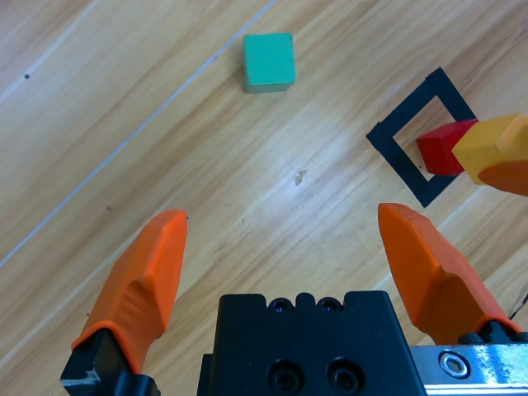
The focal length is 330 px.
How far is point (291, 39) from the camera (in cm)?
26.6
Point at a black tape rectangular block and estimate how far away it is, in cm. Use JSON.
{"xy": [395, 148], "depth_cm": 33.2}
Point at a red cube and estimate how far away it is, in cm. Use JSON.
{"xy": [441, 150], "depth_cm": 30.0}
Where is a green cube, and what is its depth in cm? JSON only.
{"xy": [269, 61], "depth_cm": 26.7}
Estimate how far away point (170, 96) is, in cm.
30.0
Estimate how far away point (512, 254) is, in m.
0.366
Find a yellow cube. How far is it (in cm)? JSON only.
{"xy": [493, 144], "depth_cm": 23.8}
